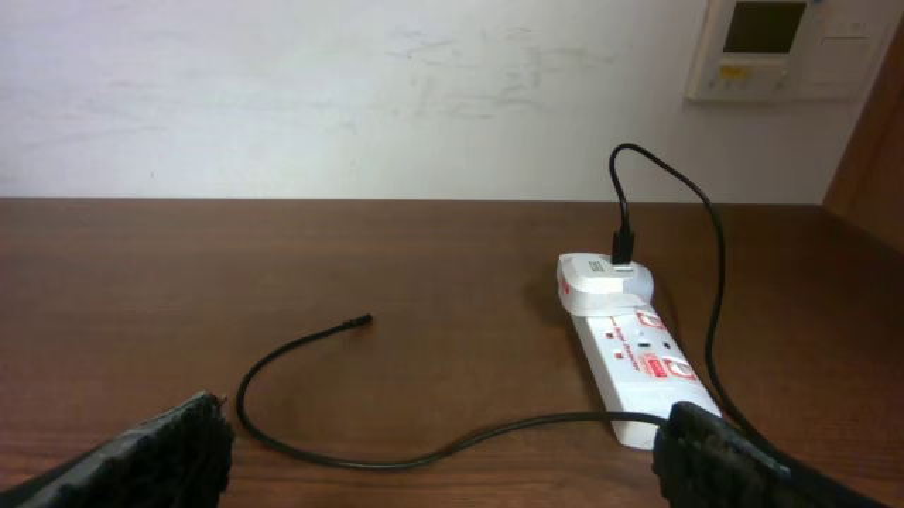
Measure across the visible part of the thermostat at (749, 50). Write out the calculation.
Real size ≈ 13.3 cm
Edge pixels: (697, 50), (804, 50)
Size in pixels = 804 - 697 = 107 px
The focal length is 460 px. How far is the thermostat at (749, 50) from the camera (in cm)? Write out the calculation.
Distance from the camera = focal length · real size / size in pixels = 460 · 13.3 / 107 = 57.2 cm
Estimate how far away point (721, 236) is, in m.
0.54
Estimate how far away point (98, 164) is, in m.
0.59
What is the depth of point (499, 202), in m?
0.63
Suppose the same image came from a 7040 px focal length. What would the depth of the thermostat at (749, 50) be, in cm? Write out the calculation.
Distance from the camera = focal length · real size / size in pixels = 7040 · 13.3 / 107 = 875.1 cm
